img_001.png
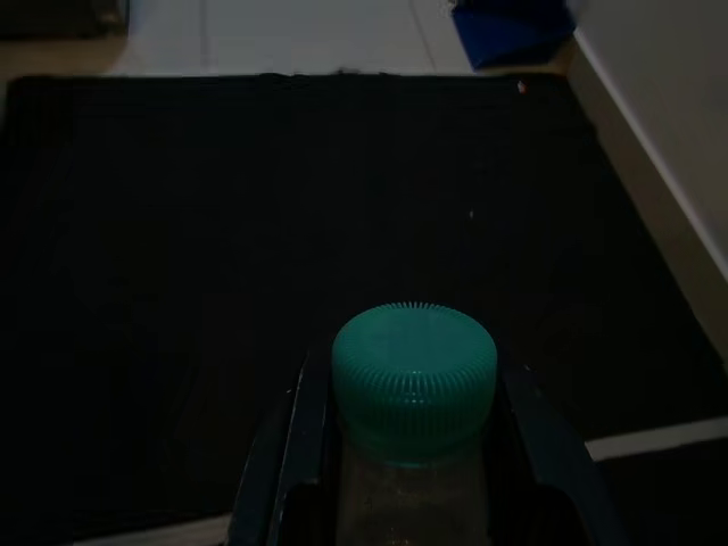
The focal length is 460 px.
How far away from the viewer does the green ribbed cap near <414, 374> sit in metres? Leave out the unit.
0.068
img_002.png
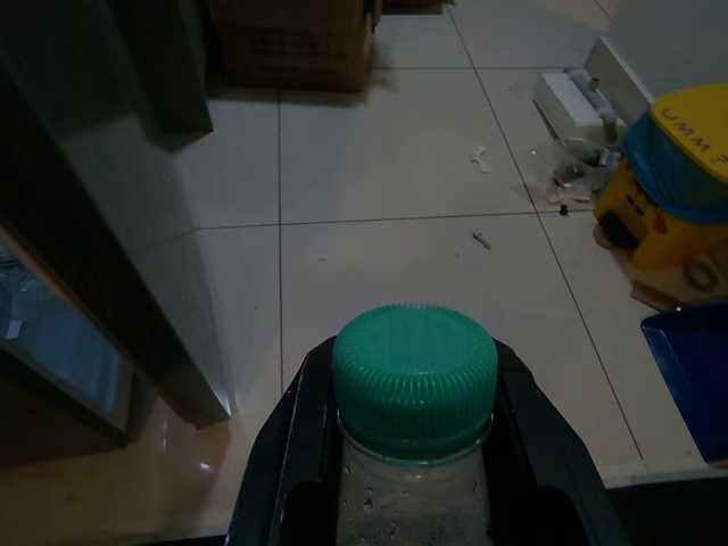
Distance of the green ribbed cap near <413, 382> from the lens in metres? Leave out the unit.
0.064
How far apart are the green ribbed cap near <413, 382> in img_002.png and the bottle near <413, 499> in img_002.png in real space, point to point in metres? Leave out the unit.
0.019
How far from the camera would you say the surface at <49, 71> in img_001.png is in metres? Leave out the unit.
0.894
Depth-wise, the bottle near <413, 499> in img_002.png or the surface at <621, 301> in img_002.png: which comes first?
bottle near <413, 499> in img_002.png
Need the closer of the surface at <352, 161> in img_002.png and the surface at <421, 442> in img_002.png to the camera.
surface at <421, 442> in img_002.png
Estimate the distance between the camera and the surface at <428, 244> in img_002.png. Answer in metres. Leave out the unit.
0.866
